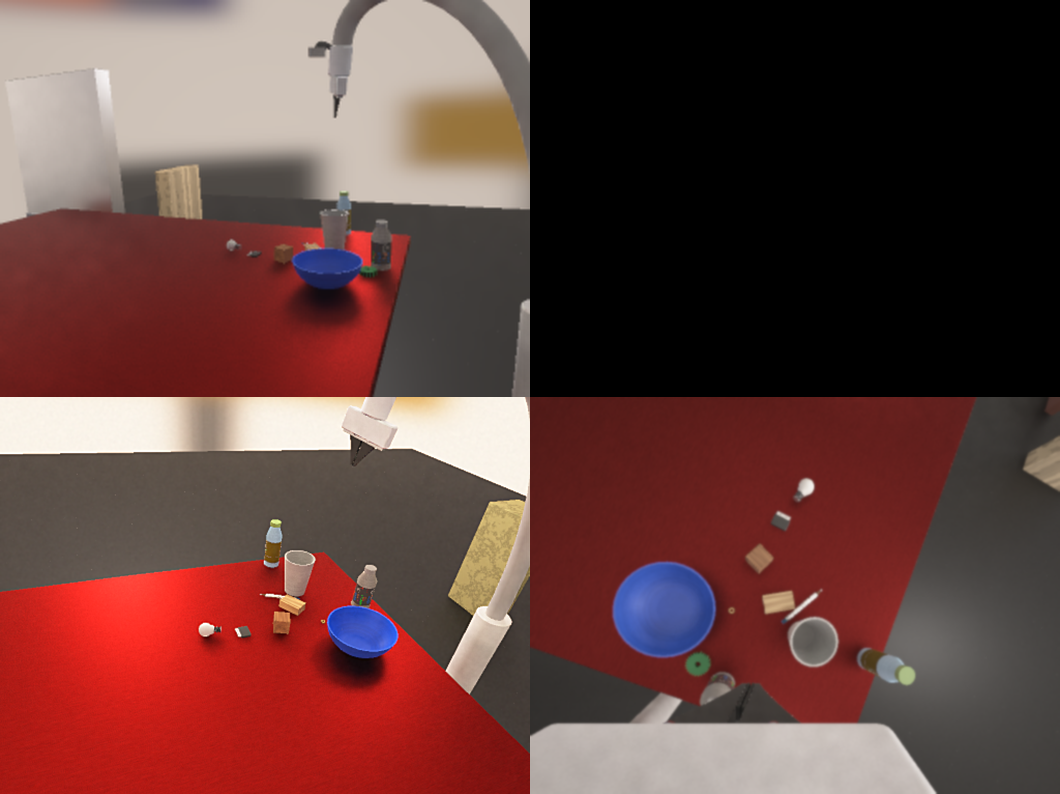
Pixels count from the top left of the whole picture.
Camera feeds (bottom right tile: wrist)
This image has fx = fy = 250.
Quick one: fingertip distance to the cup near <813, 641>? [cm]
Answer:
about 40.6 centimetres
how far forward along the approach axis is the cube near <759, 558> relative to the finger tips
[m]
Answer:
about 0.360 metres
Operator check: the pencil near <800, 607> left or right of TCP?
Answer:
right
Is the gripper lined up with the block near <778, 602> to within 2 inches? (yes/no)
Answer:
yes
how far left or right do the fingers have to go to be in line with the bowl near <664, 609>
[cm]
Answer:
left by 22.7 centimetres
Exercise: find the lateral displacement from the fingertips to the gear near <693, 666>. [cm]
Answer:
left by 16.8 centimetres
